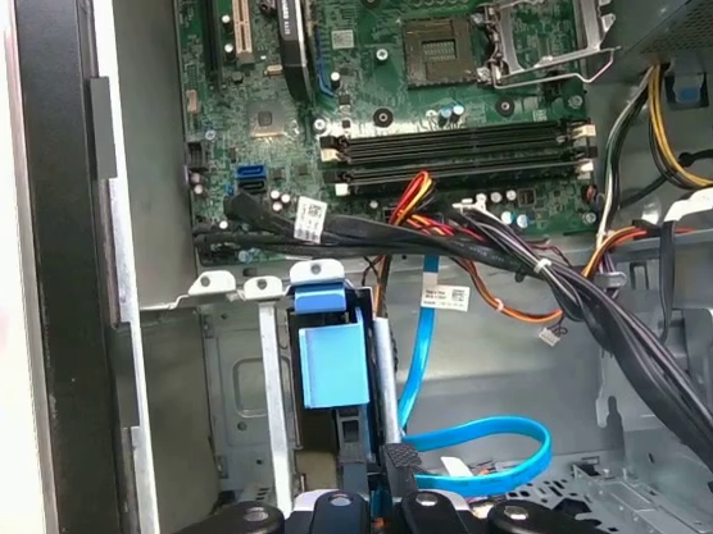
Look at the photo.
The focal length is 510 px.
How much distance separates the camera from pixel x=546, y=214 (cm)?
Seen from the camera, pixel x=546, y=214 lies at a depth of 31.3 cm.
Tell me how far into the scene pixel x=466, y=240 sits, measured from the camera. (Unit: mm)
Pixel x=466, y=240 has a depth from the camera of 256 mm.
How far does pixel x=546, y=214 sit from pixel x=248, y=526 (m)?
Pixel x=546, y=214 lies at a distance from pixel x=248, y=526 of about 0.267 m.
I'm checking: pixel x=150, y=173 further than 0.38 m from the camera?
No.
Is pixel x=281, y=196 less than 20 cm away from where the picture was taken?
No.
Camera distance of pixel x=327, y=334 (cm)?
In camera coordinates, pixel x=327, y=334 has a depth of 16.5 cm.
